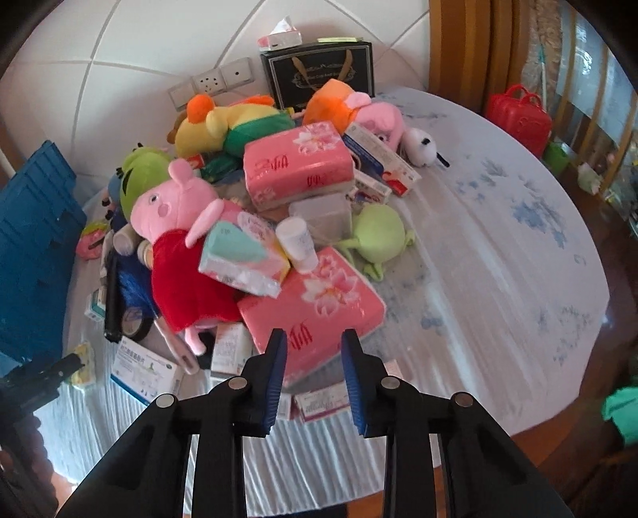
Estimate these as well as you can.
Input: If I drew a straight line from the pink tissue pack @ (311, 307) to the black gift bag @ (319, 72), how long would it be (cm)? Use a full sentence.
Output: The 3D distance between the pink tissue pack @ (311, 307) and the black gift bag @ (319, 72) comes to 59.4 cm.
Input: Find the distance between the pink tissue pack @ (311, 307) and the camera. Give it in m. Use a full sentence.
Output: Measured from the camera, the pink tissue pack @ (311, 307) is 0.214 m away.
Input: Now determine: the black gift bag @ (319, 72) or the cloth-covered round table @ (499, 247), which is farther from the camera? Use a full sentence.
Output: Comparing the black gift bag @ (319, 72) with the cloth-covered round table @ (499, 247), the object at greater depth is the black gift bag.
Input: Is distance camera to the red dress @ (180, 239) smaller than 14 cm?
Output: No
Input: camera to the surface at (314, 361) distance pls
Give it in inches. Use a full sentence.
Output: The depth of the surface at (314, 361) is 7.6 in.
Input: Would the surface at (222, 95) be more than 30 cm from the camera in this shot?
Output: Yes
